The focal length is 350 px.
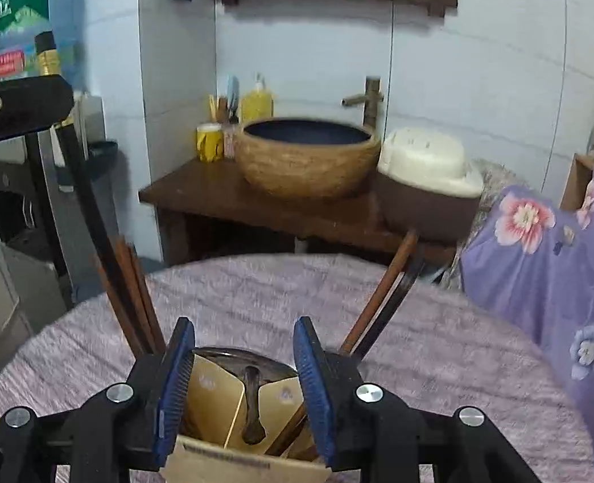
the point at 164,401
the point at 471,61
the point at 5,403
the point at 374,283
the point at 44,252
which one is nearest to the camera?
the point at 164,401

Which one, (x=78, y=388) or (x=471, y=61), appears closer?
(x=78, y=388)

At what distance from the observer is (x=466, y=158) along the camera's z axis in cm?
65.7

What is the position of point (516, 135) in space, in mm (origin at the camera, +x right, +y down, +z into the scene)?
(723, -332, 935)

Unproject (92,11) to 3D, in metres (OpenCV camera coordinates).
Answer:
(-0.533, -0.642, 0.684)

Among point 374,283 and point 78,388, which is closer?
point 78,388

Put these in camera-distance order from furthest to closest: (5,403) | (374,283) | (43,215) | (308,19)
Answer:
(308,19) → (43,215) → (374,283) → (5,403)

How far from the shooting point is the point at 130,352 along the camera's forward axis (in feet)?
1.298

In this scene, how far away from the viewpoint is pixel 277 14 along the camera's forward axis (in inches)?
37.74

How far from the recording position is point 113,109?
0.825 m

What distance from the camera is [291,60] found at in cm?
102.6

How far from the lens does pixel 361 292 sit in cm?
54.1

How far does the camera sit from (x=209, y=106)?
3.645 ft

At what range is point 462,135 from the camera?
99.6cm

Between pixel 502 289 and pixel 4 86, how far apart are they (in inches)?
30.57

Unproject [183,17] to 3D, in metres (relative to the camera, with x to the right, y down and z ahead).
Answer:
(-0.311, -0.666, 0.842)

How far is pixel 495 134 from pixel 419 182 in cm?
57.9

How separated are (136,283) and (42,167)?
718 millimetres

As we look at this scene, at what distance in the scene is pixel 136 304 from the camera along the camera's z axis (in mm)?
207

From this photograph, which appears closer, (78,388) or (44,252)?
(78,388)

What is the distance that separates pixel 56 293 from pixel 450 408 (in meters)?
0.993

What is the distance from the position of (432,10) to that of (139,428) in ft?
3.674

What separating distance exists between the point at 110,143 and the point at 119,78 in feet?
0.597
